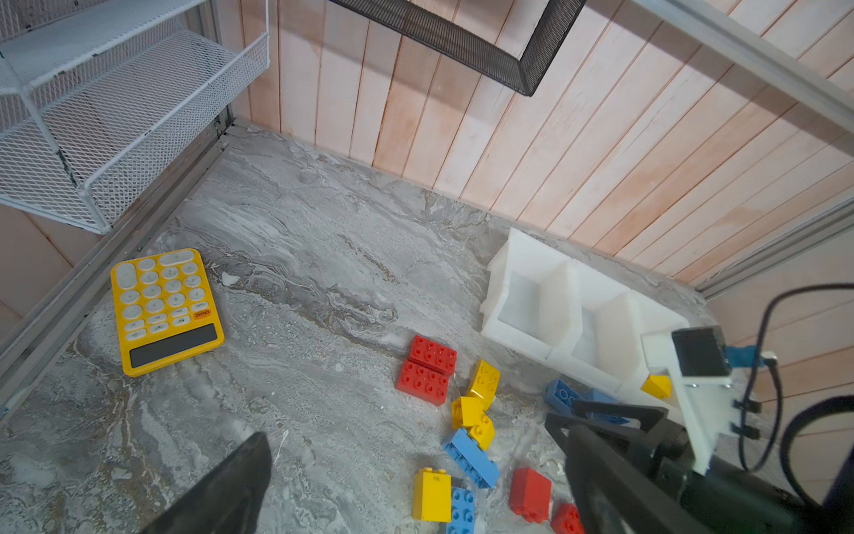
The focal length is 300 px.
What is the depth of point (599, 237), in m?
0.724
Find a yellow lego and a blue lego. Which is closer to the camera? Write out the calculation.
Yellow lego: at (431, 503), depth ≈ 30.6 cm
Blue lego: at (473, 460), depth ≈ 34.1 cm
Depths: 30.6 < 34.1
Closer to the camera: yellow lego
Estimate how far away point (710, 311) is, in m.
0.789
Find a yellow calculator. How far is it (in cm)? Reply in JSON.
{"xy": [167, 317], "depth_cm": 33.1}
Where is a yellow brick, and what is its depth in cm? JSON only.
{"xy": [656, 386], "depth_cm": 49.4}
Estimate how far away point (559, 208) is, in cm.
67.4
